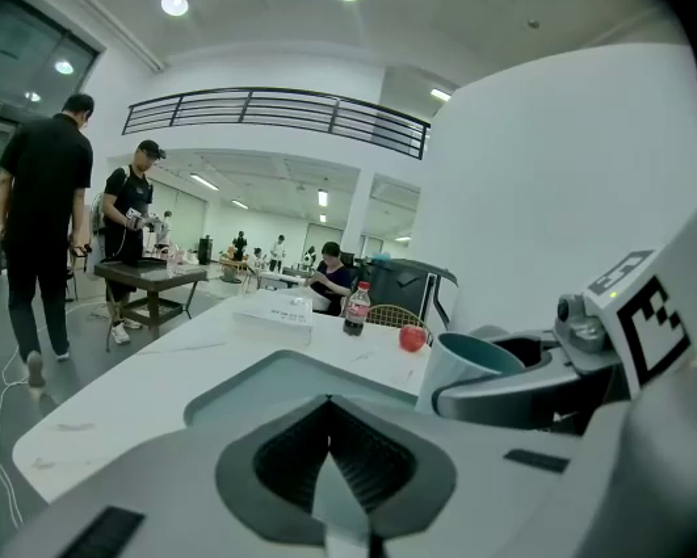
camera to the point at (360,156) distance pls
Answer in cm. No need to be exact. That's 277 cm.
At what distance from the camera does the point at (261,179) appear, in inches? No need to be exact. Around 166 in.
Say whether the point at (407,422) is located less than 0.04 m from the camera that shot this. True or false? false
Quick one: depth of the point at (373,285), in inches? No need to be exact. 60 in.
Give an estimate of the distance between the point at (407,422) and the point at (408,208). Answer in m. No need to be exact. They're about 4.68 m apart.
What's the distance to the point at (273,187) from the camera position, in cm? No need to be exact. Estimated at 448 cm.
